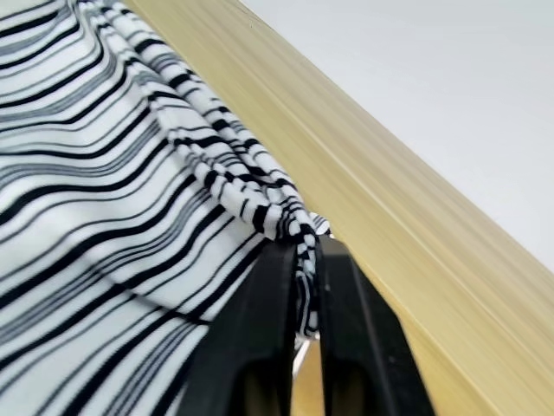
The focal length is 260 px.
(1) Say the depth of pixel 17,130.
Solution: 12.0 centimeters.
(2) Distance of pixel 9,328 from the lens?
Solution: 10.2 centimeters.
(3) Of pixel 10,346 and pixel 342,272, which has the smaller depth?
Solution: Pixel 342,272.
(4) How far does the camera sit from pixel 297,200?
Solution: 9.4 centimeters.
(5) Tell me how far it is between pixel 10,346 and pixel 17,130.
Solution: 9.4 centimeters.
